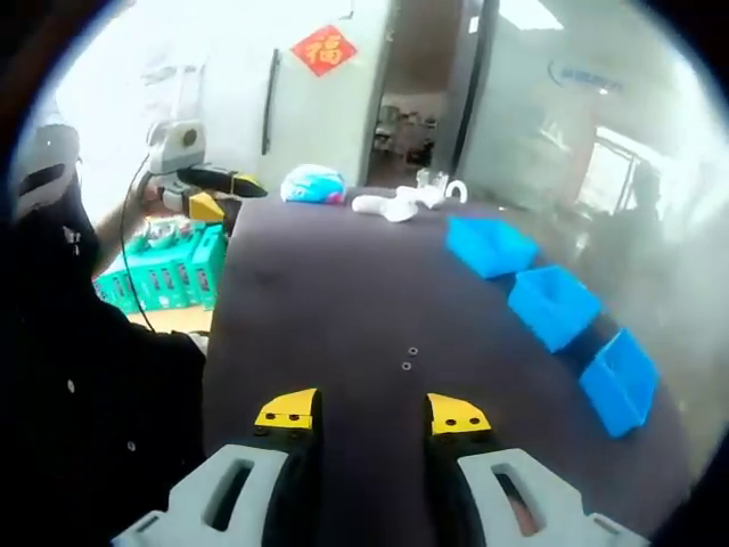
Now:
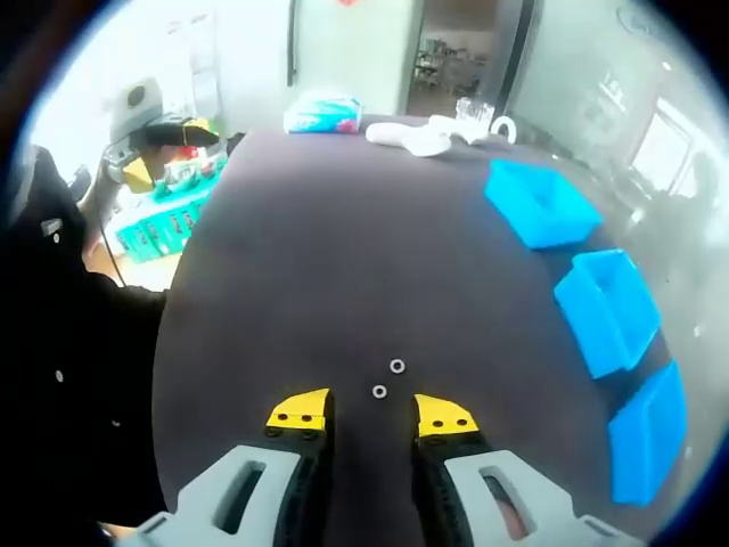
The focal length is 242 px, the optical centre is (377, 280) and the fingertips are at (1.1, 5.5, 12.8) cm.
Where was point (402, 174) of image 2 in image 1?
[384, 235]
